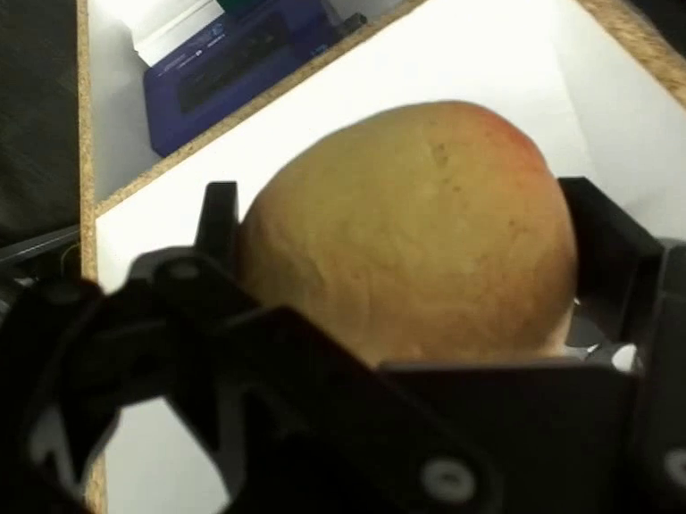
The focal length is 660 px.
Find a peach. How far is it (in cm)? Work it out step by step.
Position in the image: (410, 245)
Endpoints: (239, 236), (573, 230)
Apparent size = √((573 − 239)² + (236 − 230)²) = 334 px
True size ≈ 6.9 cm
Depth = focal length × true size ÷ apparent size = 660 × 6.9 ÷ 334 = 13.6 cm
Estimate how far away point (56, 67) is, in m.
1.65
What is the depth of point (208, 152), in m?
0.39
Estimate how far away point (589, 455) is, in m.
0.08
